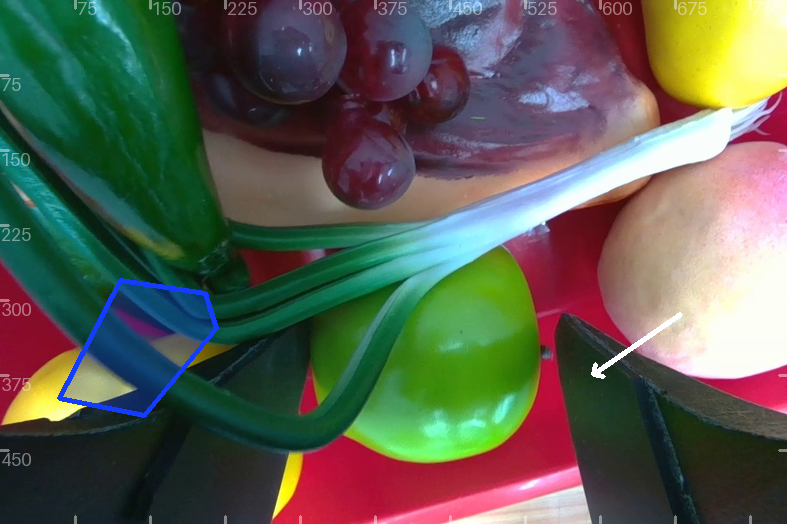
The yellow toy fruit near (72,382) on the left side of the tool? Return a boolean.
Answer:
True
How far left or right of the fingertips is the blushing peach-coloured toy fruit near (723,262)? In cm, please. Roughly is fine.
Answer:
Right by 8 cm
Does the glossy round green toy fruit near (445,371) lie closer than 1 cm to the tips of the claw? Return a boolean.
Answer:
False
